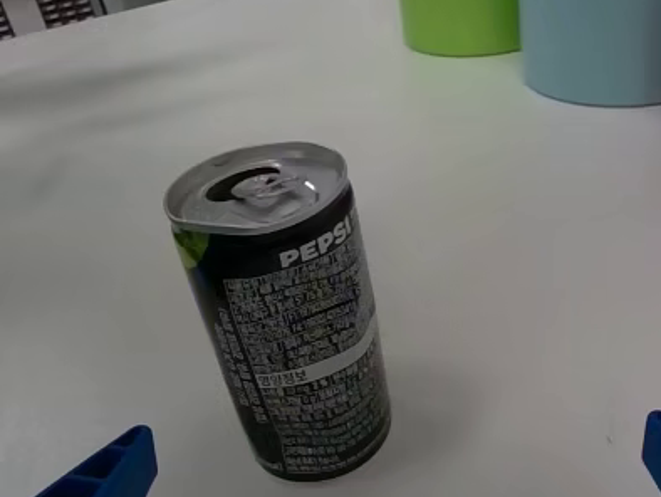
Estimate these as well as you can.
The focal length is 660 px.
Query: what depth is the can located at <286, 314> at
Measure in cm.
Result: 18.7 cm
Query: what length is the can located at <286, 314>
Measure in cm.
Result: 11.3 cm
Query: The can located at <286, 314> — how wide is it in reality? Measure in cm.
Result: 5.1 cm
